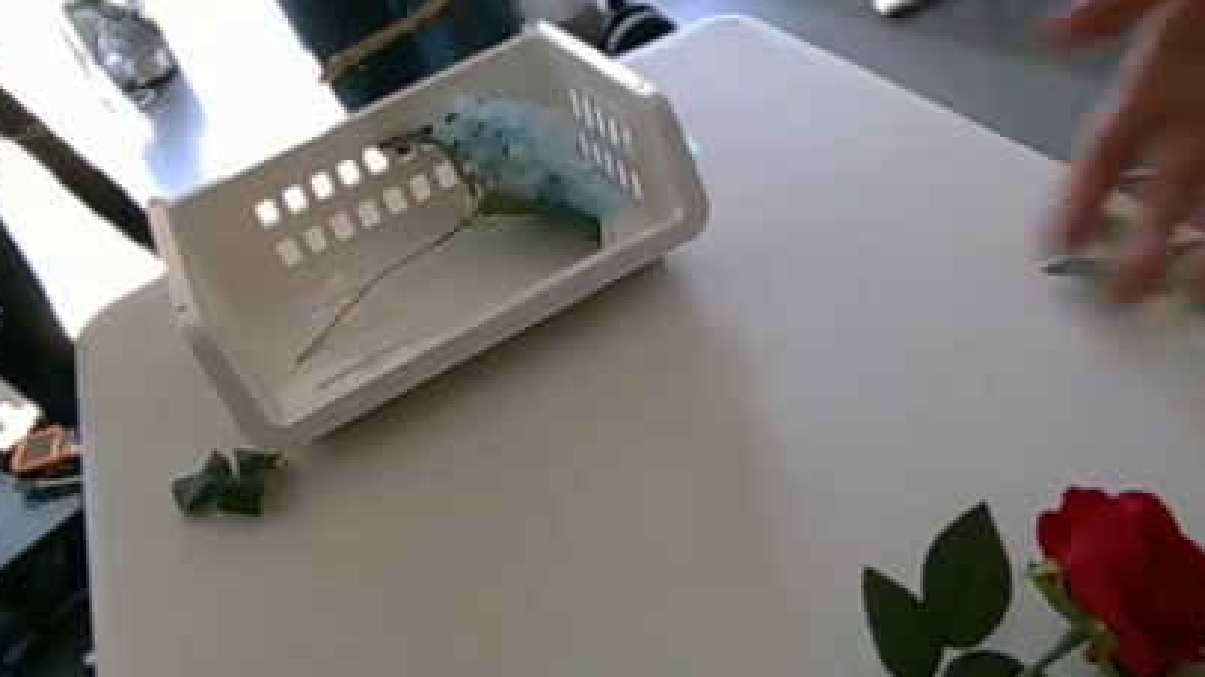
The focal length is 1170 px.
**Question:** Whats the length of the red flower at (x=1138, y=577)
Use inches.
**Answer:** 3.5

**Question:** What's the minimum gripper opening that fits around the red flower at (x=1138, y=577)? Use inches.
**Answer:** 2.2

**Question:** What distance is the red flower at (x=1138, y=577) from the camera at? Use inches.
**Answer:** 19.1

